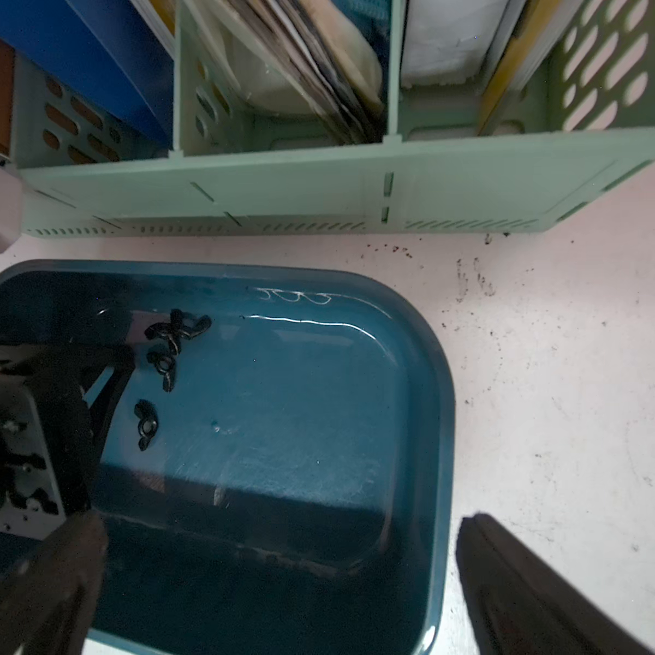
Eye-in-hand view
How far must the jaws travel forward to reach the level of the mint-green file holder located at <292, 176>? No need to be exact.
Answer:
9 centimetres
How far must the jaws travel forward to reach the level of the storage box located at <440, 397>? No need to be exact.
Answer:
5 centimetres
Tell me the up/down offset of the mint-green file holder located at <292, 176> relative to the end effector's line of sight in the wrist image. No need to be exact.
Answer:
7 centimetres up
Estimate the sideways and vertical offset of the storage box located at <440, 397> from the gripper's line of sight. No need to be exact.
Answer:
6 centimetres to the right / 0 centimetres up
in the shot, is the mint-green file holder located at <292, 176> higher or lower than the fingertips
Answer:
higher
